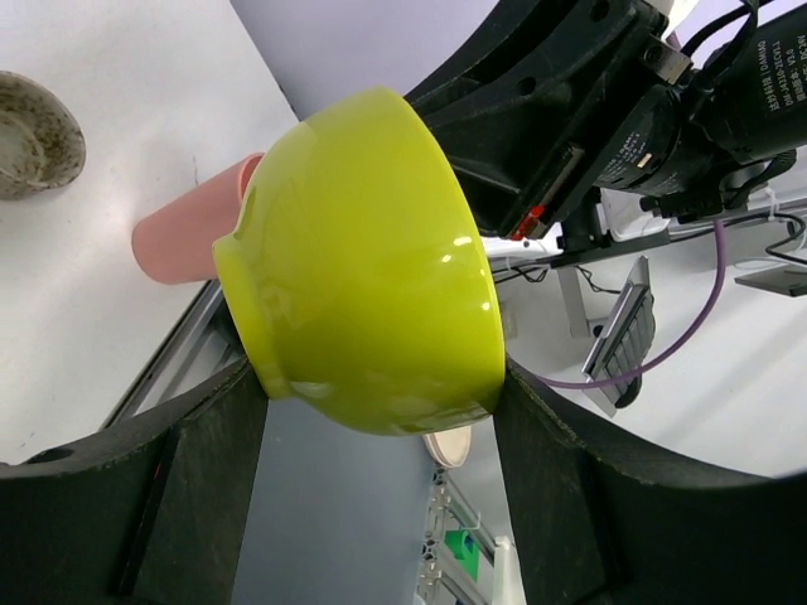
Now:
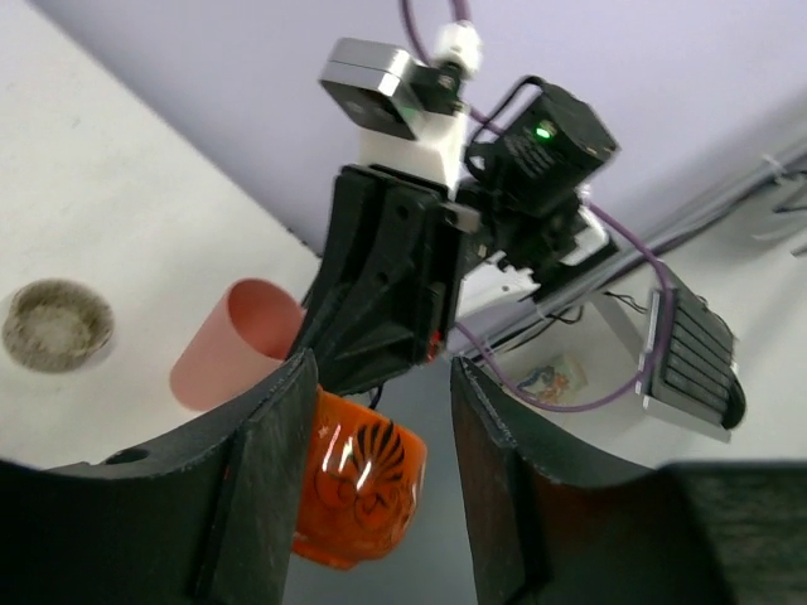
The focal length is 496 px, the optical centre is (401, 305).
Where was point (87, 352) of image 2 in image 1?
[49, 186]
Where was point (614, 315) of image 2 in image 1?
[570, 285]
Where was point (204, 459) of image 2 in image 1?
on the gripper
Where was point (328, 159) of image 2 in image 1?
[353, 23]
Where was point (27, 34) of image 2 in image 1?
out of view
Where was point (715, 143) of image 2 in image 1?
hidden
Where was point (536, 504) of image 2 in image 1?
on the gripper
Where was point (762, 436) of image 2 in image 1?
[632, 416]
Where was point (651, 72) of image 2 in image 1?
hidden
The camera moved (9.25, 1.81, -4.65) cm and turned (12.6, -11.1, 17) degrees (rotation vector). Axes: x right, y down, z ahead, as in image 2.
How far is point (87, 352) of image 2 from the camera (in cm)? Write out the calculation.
Same point in image 1: (49, 186)
Lens distortion: small
With the camera's turn undone = (49, 186) rotated by (-12.6, 11.1, -17) degrees = (177, 385)
Parallax in x = 177 - 87 = 90 px
Pixels from centre = 177 - 401 = -224 px
Depth = (focal length * move right - pixels from centre * move ahead) / parallax = (496 * 9.25 - (-224) * (-4.65)) / 90 = (4588 - 1041.6) / 90 = 3546.4 / 90 = 39.4 cm
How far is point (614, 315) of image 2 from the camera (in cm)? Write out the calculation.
Same point in image 1: (570, 285)
Lens distortion: small
With the camera's turn undone = (570, 285) rotated by (-12.6, 11.1, -17) degrees = (688, 328)
Parallax in x = 688 - 614 = 74 px
Pixels from centre = 688 - 401 = 287 px
Depth = (focal length * move right - pixels from centre * move ahead) / parallax = (496 * 9.25 - 287 * (-4.65)) / 74 = (4588 - (-1334.55)) / 74 = 5922.55 / 74 = 80.0 cm
